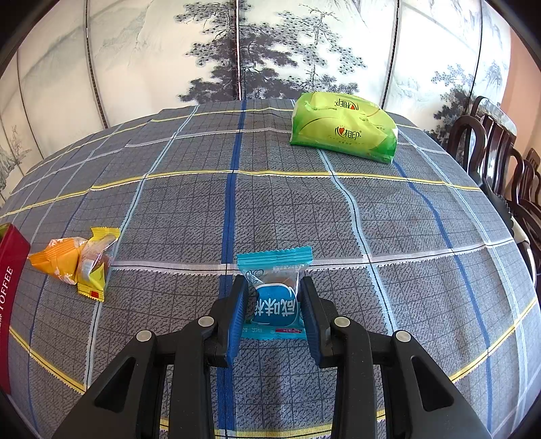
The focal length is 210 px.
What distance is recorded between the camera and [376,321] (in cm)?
11.2

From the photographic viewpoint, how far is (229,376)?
0.09 metres

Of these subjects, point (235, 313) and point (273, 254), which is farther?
point (273, 254)

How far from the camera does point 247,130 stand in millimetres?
276

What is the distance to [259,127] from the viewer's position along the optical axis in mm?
284

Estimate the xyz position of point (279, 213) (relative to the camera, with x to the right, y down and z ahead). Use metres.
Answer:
(0.007, -0.012, 0.169)

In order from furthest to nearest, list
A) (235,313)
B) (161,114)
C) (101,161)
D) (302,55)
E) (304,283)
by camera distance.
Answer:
(302,55) > (161,114) > (101,161) > (304,283) > (235,313)

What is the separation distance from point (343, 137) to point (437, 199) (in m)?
0.14

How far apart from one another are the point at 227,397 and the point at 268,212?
13.8 centimetres

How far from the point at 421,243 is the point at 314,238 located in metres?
0.10

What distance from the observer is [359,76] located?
482mm

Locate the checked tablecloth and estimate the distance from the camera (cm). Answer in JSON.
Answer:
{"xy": [405, 219], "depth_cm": 16.9}

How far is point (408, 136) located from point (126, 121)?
2.639 feet

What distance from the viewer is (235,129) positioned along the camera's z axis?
0.28 metres

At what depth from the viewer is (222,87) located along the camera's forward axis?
0.47 metres

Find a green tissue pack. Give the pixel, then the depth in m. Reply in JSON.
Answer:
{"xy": [343, 126], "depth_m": 0.210}

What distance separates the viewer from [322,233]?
0.16 metres

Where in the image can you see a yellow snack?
[74,259]

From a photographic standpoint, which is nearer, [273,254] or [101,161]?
[273,254]

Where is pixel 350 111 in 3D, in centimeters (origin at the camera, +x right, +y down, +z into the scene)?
(9.8, -14.4, 21.4)
